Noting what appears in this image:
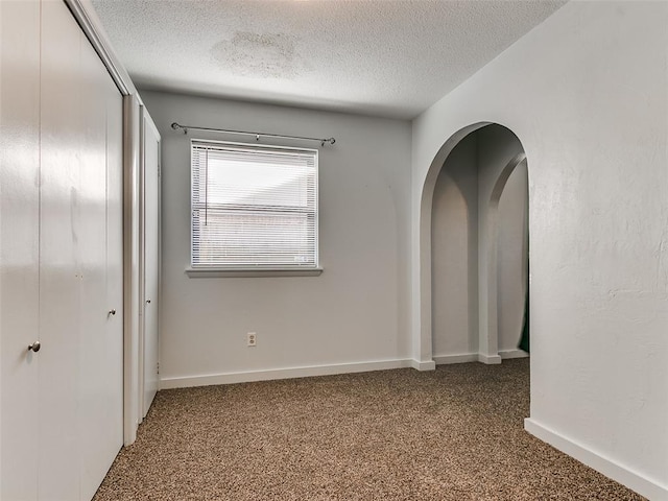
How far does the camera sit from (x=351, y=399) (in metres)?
2.96

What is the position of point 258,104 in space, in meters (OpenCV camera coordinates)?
(-0.65, -1.26, 3.47)

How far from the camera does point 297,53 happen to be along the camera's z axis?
2643 mm

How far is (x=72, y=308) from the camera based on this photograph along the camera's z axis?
60.9 inches

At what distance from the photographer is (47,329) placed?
52.6 inches

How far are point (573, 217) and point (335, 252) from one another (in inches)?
78.6

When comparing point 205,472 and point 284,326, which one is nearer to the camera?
point 205,472

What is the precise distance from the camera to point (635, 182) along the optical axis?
1797mm

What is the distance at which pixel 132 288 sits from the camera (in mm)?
2258

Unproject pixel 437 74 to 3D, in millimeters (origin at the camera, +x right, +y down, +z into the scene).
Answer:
(761, -1289, 2945)

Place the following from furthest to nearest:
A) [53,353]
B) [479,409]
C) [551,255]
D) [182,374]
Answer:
[182,374] → [479,409] → [551,255] → [53,353]

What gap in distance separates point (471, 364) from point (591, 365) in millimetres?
1967

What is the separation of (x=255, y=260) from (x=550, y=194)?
2274 millimetres

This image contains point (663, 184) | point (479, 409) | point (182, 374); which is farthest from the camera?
point (182, 374)

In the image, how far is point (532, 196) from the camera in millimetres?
2381

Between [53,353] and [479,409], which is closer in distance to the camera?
[53,353]

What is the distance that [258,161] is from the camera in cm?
349

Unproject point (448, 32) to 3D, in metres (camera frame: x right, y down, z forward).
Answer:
(0.68, -1.30, 2.41)

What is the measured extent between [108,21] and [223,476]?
253cm

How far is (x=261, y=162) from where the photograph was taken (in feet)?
11.5

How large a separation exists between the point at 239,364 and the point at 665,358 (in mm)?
2832

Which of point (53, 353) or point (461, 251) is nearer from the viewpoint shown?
point (53, 353)

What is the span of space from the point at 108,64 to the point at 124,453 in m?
1.98
